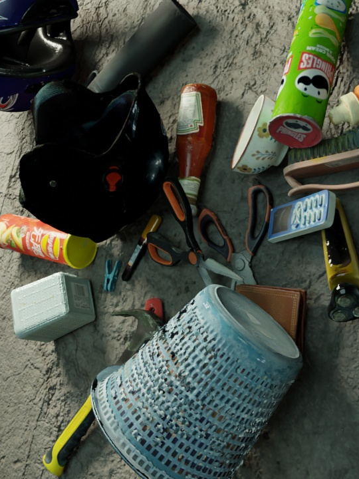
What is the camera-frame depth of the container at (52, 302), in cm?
103.4
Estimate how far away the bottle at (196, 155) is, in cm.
95.2
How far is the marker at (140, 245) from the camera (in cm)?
100.1
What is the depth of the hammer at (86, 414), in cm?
96.2
